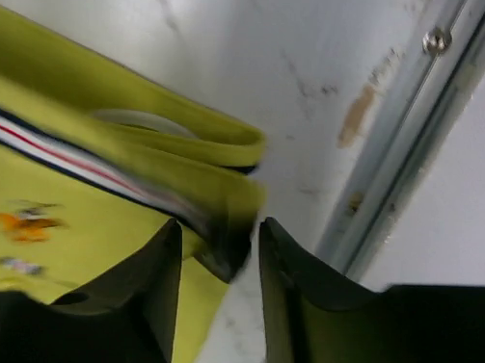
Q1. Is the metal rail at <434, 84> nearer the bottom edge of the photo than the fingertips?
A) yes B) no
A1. B

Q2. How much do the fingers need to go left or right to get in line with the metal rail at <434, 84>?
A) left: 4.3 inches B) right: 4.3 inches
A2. B

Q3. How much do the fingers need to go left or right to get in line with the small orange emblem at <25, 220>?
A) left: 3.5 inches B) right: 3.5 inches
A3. A

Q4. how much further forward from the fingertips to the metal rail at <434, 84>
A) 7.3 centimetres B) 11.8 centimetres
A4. A

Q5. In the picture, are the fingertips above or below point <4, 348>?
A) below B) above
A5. B

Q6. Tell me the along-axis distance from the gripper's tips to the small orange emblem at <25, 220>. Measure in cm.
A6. 1.7 centimetres

